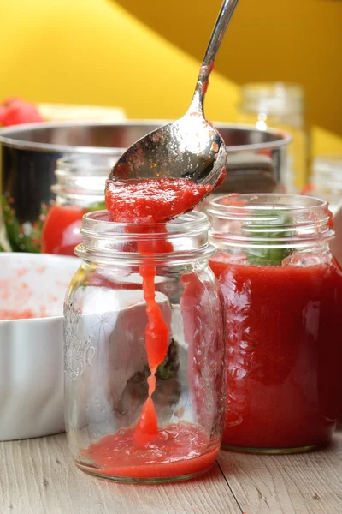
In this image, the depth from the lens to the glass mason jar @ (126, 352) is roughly 0.663 meters.
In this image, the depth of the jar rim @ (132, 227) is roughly 0.647 meters.
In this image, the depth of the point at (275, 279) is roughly 0.678 meters.
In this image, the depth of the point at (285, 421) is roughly 0.683 meters.
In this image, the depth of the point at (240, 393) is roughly 0.686 meters.
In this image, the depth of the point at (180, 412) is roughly 0.672 meters.
